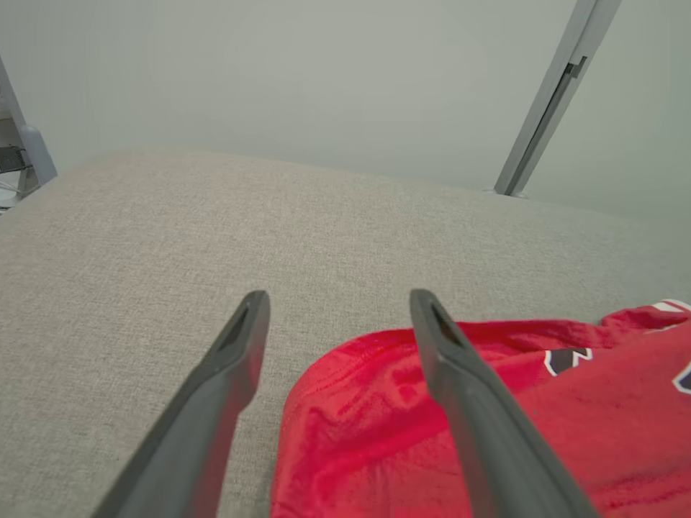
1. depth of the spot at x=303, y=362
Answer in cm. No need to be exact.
I'd estimate 21 centimeters.
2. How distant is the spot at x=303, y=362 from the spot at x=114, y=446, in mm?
About 99 millimeters, straight-line.
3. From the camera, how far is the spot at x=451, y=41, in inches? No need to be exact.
The spot at x=451, y=41 sits about 22 inches away.
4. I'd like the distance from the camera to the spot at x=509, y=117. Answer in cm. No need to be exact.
Close to 64 centimeters.
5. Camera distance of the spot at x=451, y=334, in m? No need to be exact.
Close to 0.08 meters.
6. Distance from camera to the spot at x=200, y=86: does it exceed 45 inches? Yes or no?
No
